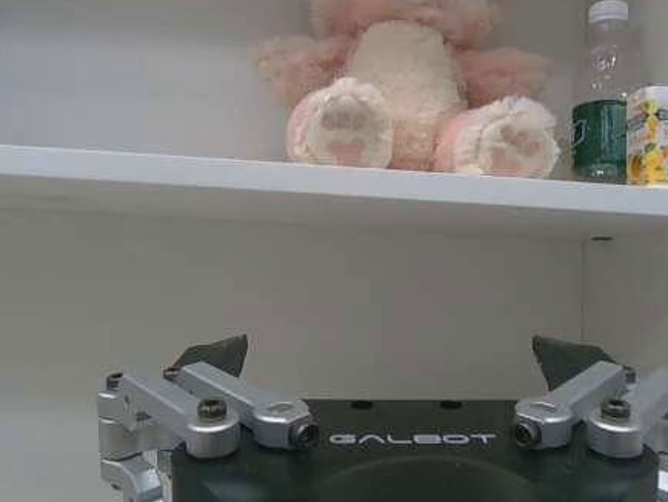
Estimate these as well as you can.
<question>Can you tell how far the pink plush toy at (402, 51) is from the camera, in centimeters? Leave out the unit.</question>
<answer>47.9</answer>
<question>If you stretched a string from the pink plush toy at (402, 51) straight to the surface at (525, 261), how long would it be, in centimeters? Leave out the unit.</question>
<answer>26.0</answer>
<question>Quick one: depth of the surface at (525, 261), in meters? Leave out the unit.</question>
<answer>0.612</answer>
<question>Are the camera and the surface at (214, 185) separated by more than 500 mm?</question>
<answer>No</answer>
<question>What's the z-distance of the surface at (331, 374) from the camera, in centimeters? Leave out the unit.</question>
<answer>60.3</answer>
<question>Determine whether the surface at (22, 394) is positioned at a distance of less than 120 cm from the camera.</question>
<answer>Yes</answer>
